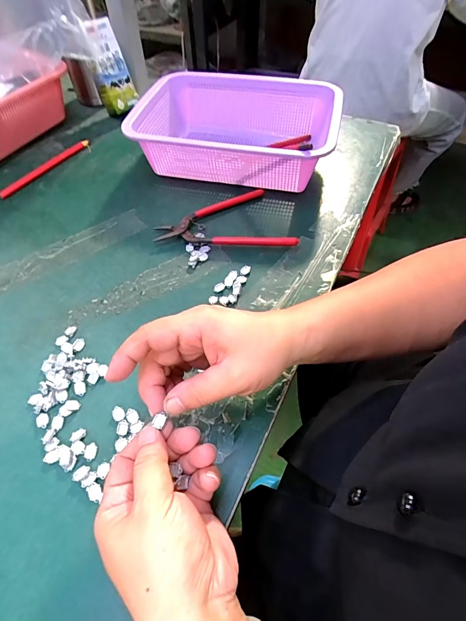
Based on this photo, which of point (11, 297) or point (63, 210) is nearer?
point (11, 297)

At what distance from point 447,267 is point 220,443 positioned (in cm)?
23.7

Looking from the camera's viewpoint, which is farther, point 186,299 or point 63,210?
point 63,210

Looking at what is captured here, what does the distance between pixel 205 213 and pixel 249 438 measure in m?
0.272

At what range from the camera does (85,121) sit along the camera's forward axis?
1.885ft

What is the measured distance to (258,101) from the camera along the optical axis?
50.8 centimetres

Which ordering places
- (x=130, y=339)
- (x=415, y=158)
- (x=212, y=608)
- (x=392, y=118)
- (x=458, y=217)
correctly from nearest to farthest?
(x=212, y=608) → (x=130, y=339) → (x=392, y=118) → (x=415, y=158) → (x=458, y=217)

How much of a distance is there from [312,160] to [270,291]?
0.157 metres

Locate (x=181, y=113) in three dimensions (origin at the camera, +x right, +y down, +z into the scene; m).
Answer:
(-0.081, -0.305, 0.530)

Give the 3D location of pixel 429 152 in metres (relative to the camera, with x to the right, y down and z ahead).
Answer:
(0.710, -0.572, 1.236)

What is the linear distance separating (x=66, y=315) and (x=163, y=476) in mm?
221

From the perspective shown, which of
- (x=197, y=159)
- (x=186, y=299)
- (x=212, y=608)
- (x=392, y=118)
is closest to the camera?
(x=212, y=608)

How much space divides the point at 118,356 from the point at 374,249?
1.383 metres

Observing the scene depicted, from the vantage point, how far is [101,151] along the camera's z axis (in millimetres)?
517

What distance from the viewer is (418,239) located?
4.871ft

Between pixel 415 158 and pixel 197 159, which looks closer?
pixel 197 159

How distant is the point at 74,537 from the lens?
243 millimetres

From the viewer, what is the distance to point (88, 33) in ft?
1.608

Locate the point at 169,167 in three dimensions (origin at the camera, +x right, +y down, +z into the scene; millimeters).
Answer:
(-83, -188, 450)

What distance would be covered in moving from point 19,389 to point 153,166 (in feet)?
1.048

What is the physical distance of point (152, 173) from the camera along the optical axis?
47.8 centimetres

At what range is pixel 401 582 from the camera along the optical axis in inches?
5.66

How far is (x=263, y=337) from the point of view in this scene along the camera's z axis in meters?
0.228
